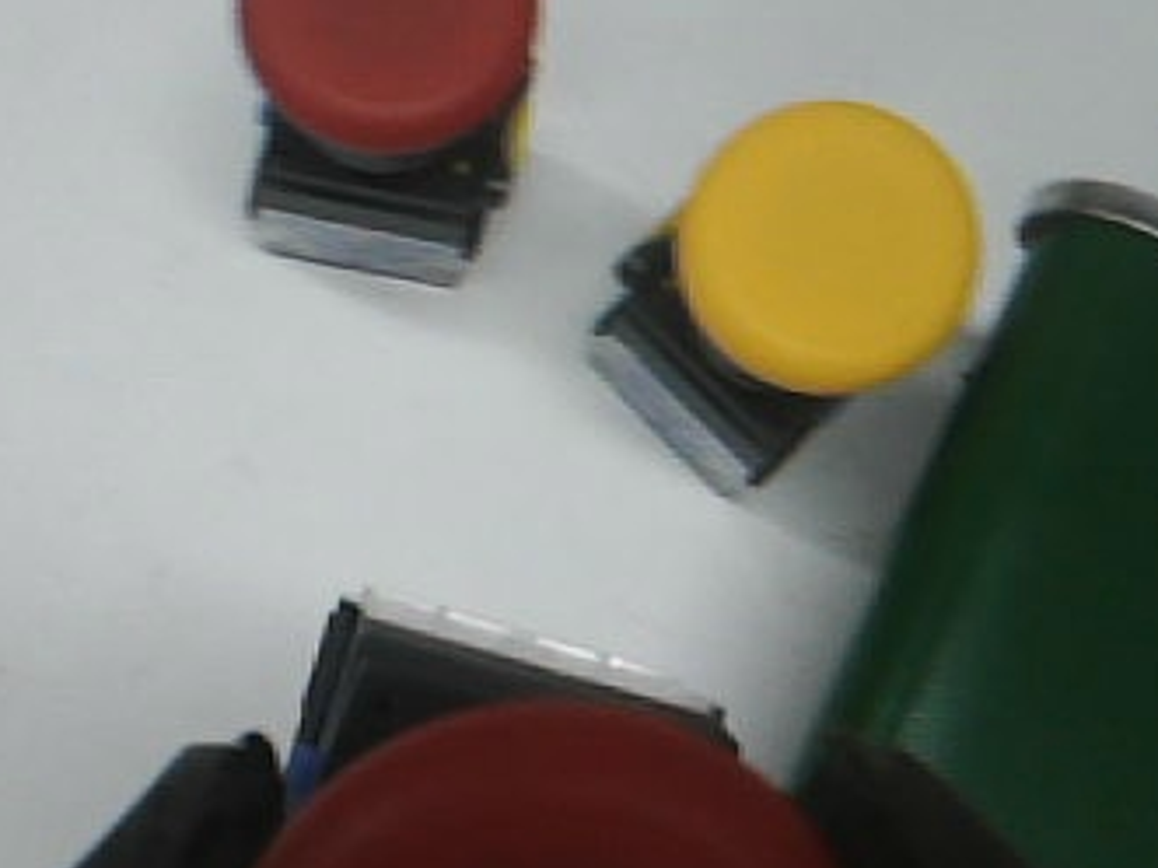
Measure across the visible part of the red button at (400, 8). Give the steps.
Actual span: about 3.7 cm
Edges: (243, 8), (537, 8)
Span in pixels = 537 - 243 = 294 px
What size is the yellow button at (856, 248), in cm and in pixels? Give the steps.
Actual span: about 3.8 cm
Edges: (676, 248), (977, 248)
Span in pixels = 977 - 676 = 301 px
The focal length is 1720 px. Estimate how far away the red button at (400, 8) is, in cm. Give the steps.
Distance from the camera = focal length * actual span / span in pixels = 1720 * 3.7 / 294 = 21.6 cm
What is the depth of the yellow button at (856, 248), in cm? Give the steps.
Distance from the camera = focal length * actual span / span in pixels = 1720 * 3.8 / 301 = 21.7 cm
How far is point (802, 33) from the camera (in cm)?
30.4
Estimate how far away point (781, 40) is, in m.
0.303
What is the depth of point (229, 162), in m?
0.289
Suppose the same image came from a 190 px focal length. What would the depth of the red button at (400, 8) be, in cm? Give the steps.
Distance from the camera = focal length * actual span / span in pixels = 190 * 3.7 / 294 = 2.4 cm
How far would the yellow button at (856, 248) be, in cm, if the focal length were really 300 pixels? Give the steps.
Distance from the camera = focal length * actual span / span in pixels = 300 * 3.8 / 301 = 3.8 cm
